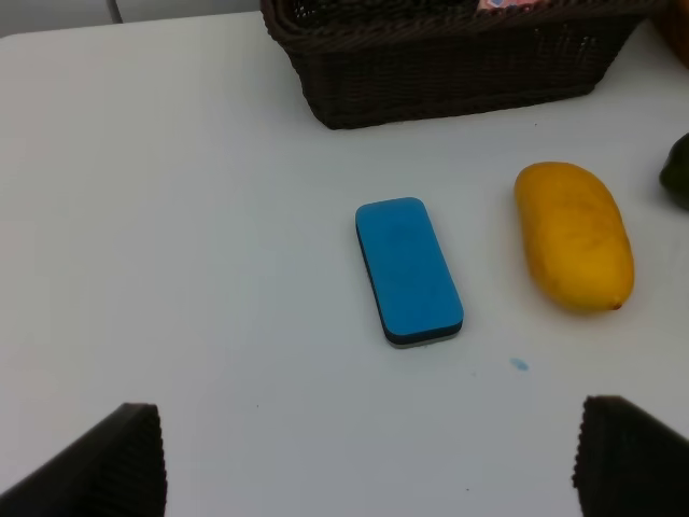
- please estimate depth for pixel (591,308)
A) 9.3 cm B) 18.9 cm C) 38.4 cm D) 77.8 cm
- C) 38.4 cm
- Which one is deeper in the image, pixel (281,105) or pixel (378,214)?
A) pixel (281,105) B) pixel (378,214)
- A) pixel (281,105)
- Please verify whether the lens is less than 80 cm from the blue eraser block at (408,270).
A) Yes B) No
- A) Yes
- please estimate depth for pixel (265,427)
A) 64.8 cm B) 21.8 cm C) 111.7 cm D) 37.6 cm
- D) 37.6 cm
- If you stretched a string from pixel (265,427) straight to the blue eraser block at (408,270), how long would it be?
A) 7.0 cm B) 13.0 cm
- B) 13.0 cm
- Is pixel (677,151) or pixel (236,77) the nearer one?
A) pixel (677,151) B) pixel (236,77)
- A) pixel (677,151)
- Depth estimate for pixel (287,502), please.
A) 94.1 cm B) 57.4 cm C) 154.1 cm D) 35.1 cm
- D) 35.1 cm
